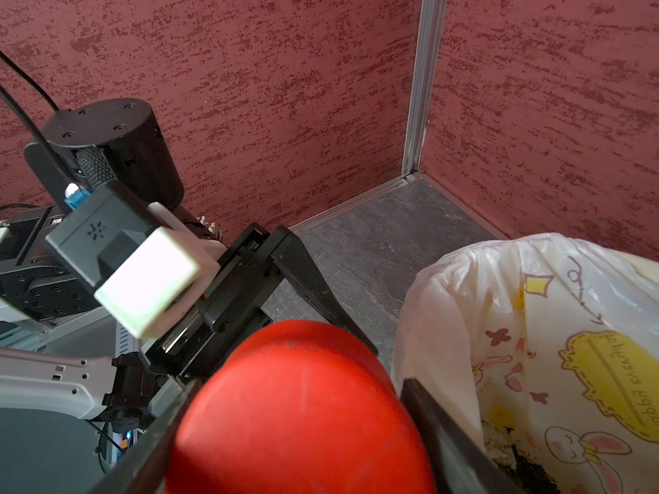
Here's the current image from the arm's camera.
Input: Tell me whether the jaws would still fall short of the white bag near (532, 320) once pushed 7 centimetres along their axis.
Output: Yep.
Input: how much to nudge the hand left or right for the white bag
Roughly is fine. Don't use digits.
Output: Right by twenty-one centimetres.
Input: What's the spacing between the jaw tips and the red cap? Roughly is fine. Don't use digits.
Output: Three centimetres.
